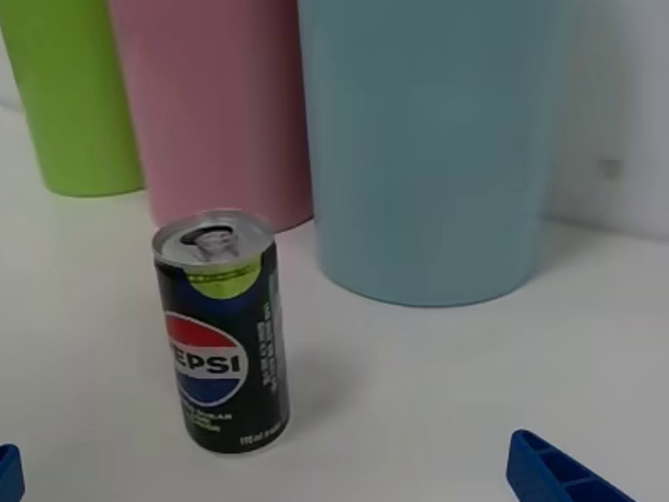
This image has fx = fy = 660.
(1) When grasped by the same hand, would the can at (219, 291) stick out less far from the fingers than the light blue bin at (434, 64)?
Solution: Yes
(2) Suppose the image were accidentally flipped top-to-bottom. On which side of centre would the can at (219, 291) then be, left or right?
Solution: Left
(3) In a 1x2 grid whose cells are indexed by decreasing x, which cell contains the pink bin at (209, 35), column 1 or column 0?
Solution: Column 1
